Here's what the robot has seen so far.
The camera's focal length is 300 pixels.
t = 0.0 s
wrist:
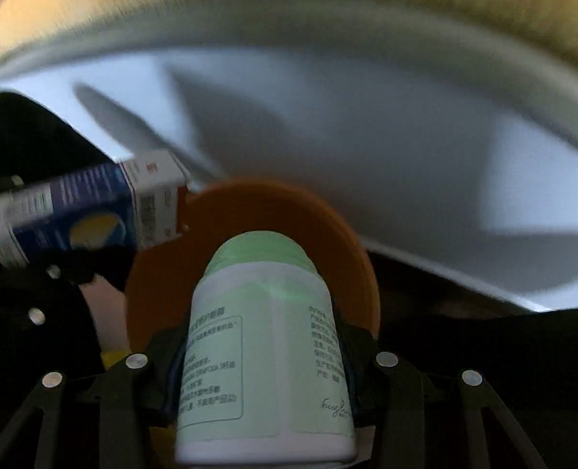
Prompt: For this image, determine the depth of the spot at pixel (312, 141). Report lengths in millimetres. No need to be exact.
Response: roughly 214 mm

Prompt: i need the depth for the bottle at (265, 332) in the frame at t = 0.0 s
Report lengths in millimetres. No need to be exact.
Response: roughly 69 mm

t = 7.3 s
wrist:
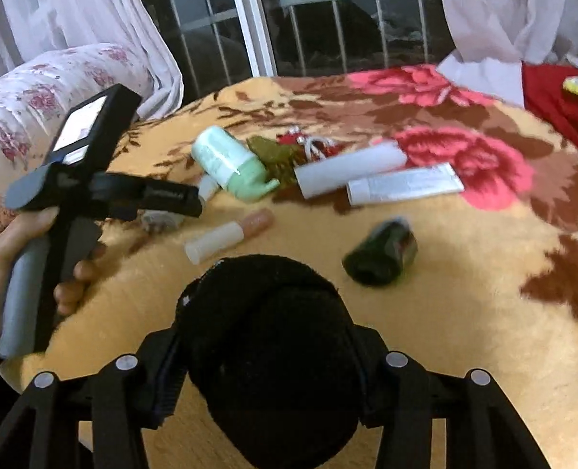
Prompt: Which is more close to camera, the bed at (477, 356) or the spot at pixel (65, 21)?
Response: the bed at (477, 356)

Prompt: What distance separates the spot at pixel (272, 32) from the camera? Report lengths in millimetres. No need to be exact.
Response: roughly 636 mm

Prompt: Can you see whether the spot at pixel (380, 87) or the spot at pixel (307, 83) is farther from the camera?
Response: the spot at pixel (307, 83)

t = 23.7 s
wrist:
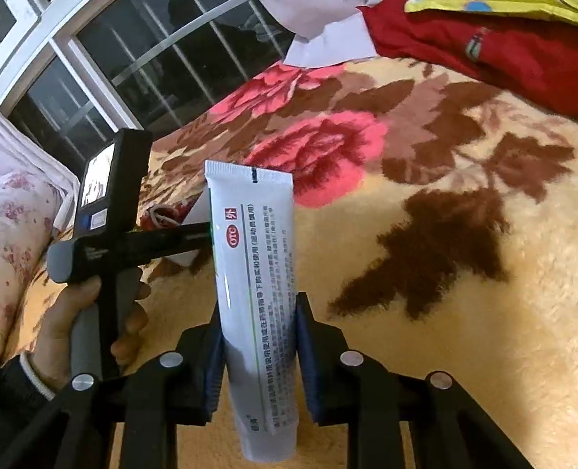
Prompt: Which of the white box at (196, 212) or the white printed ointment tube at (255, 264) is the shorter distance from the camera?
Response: the white printed ointment tube

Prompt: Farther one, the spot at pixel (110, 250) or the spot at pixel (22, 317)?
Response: the spot at pixel (22, 317)

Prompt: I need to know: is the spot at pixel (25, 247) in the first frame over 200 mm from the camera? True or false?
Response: false

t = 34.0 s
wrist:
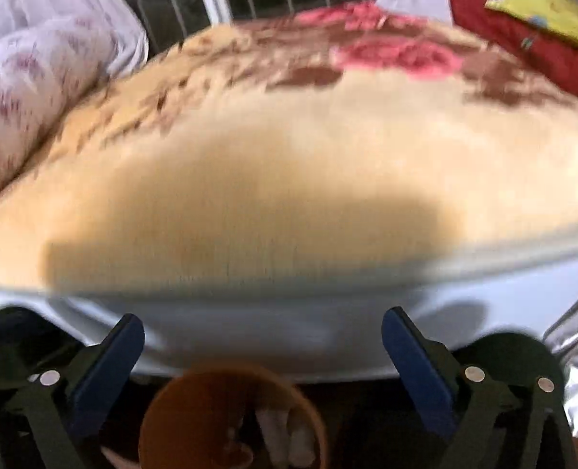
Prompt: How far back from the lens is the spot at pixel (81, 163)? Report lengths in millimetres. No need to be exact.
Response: roughly 274 mm

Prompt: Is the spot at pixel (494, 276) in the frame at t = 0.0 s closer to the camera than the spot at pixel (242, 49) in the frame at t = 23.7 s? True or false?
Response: true

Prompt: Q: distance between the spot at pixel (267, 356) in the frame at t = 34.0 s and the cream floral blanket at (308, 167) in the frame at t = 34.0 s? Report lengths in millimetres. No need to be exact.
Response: roughly 296 mm

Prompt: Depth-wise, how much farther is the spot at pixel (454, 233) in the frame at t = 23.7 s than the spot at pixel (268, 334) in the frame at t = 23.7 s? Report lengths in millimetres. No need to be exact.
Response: roughly 48 mm

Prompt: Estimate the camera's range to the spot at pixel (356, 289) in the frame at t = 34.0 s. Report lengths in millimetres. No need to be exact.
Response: roughly 187 mm

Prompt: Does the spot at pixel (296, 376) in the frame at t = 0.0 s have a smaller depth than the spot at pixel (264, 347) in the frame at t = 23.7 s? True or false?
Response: true

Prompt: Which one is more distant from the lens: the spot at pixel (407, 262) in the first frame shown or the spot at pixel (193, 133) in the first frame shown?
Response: the spot at pixel (407, 262) in the first frame shown

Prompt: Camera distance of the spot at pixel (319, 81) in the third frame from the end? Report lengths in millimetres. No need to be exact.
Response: roughly 578 mm

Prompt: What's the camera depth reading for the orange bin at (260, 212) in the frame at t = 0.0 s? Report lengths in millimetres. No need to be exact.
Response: roughly 303 mm

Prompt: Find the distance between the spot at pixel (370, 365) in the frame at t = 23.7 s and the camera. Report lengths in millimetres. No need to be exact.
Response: roughly 73 mm

